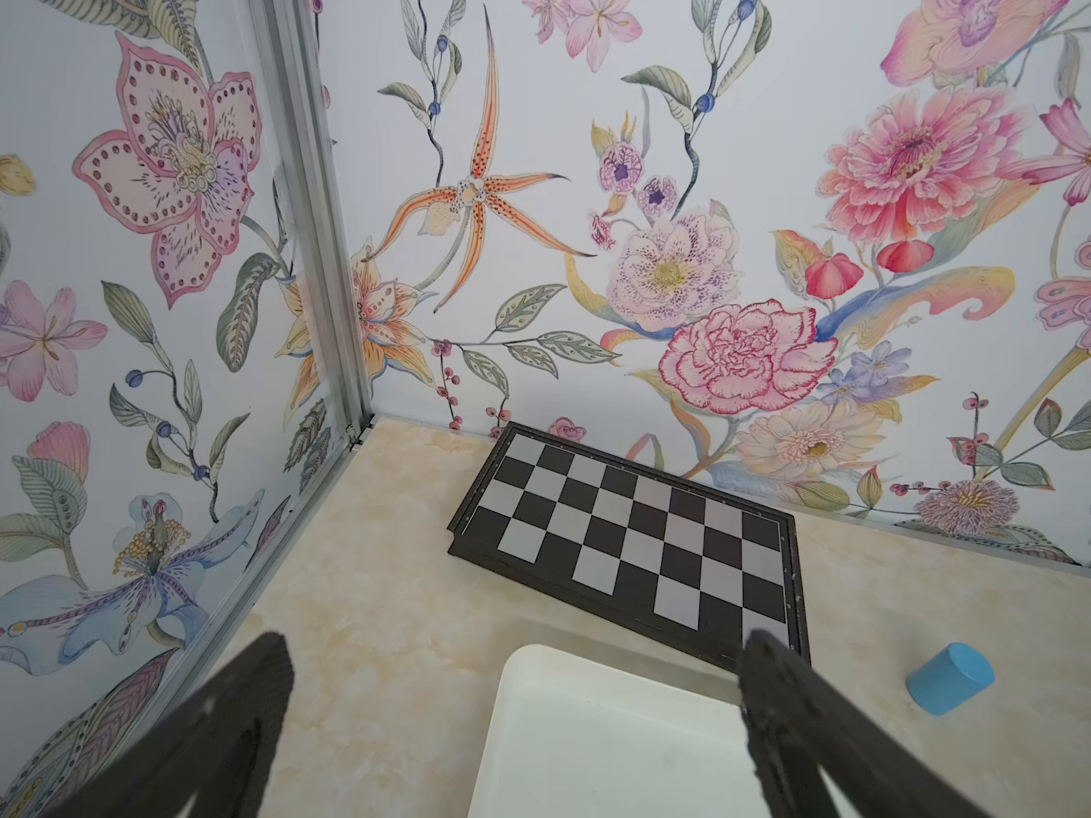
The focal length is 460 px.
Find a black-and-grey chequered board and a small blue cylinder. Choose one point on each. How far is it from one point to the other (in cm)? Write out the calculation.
Black-and-grey chequered board: at (667, 555), depth ≈ 42.4 cm
Small blue cylinder: at (953, 674), depth ≈ 35.0 cm
Offset across the image ≈ 20.5 cm
Depth offset = 42.4 − 35.0 = 7.4 cm
Straight-line distance = √(offset across the image² + depth offset²) = √(20.5² + 7.4²) = 21.8 cm
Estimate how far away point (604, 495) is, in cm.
47.2
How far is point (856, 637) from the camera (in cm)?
41.6
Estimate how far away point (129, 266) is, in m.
0.30
